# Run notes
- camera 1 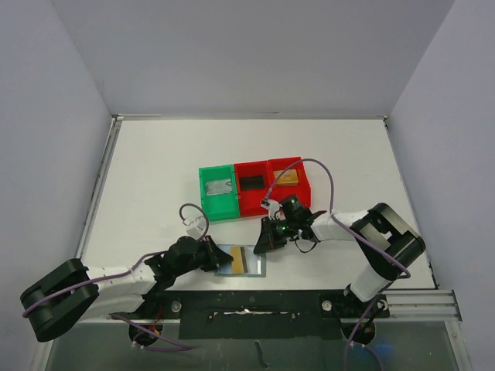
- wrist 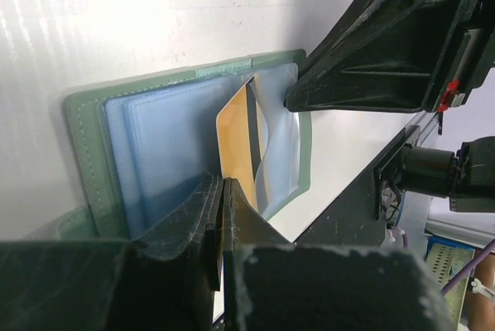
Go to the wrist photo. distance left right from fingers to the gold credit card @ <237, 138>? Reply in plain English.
My estimate is 0.9cm right.
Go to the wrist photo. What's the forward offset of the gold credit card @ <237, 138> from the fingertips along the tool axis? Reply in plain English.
Looks like 2.2cm.
